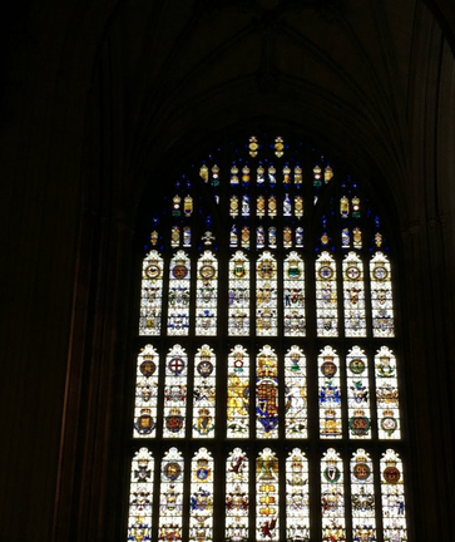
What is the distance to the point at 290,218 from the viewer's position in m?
19.3

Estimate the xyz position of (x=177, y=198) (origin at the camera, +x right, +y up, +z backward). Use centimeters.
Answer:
(-107, 154, -1960)

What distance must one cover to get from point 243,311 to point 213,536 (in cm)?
460

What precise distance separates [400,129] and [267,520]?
8.15m

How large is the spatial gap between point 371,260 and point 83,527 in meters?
7.96

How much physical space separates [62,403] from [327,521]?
752cm

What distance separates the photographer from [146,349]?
17.9 meters

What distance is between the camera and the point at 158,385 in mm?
17494

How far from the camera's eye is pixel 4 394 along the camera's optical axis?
975 centimetres

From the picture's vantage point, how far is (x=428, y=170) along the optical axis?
1790cm

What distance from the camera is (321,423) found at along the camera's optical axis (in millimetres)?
17041

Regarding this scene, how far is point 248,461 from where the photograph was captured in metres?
16.7

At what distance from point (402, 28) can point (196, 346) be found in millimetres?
7252

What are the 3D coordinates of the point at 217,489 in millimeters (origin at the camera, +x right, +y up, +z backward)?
(-188, -4021, -16418)

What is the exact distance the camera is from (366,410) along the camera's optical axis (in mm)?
17209

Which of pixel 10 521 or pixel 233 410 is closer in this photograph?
pixel 10 521

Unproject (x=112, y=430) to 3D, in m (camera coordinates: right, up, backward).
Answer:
(-2.12, -2.93, -16.48)

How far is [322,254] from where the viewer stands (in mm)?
18903

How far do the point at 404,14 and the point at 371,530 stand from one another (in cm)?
955

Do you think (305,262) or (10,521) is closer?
(10,521)

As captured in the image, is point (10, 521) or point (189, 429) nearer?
point (10, 521)
